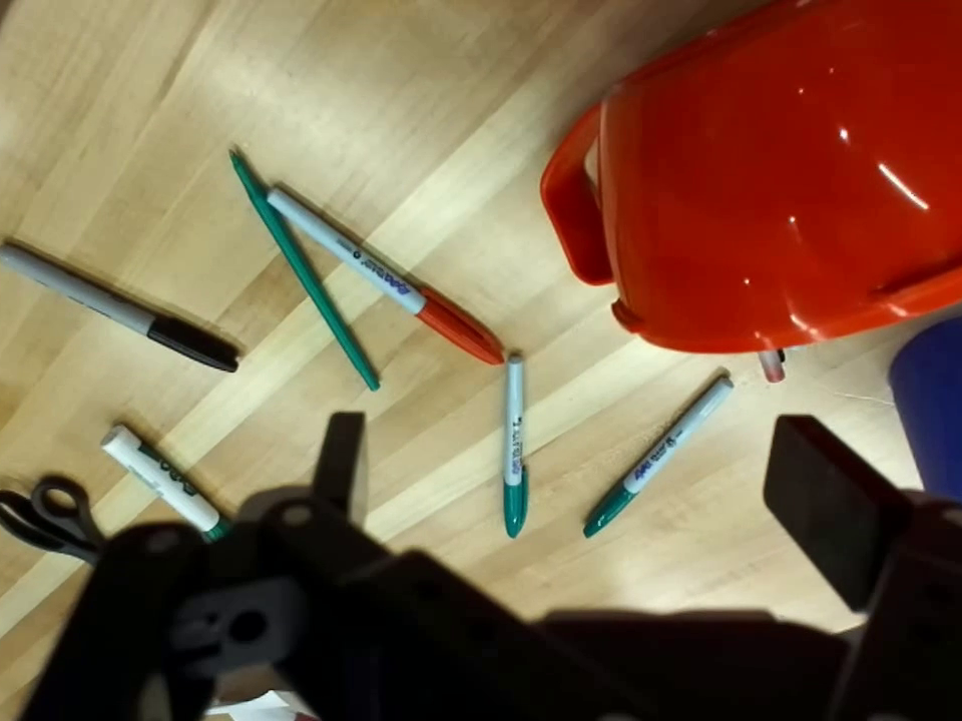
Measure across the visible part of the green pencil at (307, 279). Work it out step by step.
True span ≈ 14.6 cm
Endpoints: (230, 152), (376, 390)
Span in the image = √((376 − 230)² + (390 − 152)²) = 279 px
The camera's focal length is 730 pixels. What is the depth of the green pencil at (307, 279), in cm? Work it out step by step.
Depth = focal length × true span ÷ span in the image = 730 × 14.6 ÷ 279 = 38.2 cm
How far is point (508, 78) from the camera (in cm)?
30.1
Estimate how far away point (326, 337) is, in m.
0.399
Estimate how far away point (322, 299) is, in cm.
37.7
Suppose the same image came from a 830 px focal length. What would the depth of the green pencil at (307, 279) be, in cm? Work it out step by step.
Depth = focal length × true span ÷ span in the image = 830 × 14.6 ÷ 279 = 43.4 cm
